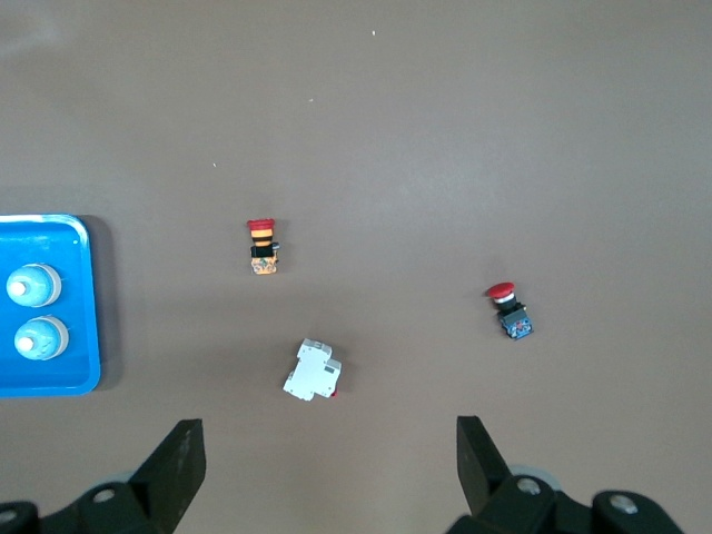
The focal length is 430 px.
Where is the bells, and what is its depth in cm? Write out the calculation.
Position in the image: (30, 285)
Opposite edges: (33, 264), (33, 307)
Span in the image = 307 − 264 = 43 px
Physical span ≈ 6.2 cm
Depth = focal length × physical span ÷ span in the image = 430 × 6.2 ÷ 43 = 62.0 cm
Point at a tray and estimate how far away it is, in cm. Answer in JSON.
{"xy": [61, 384], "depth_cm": 63.2}
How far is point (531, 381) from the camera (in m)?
0.65
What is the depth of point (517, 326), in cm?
61.2
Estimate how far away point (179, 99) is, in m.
0.61
